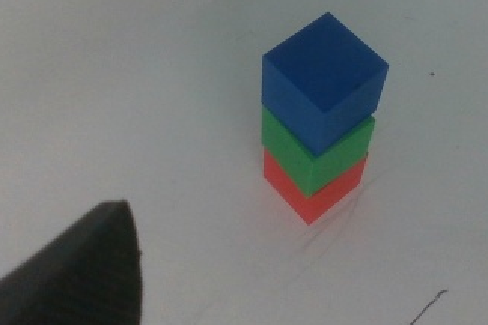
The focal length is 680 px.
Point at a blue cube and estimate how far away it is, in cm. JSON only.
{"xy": [323, 71], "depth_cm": 35.6}
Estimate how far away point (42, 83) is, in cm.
54.3
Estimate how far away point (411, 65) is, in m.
0.569
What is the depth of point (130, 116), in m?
0.529
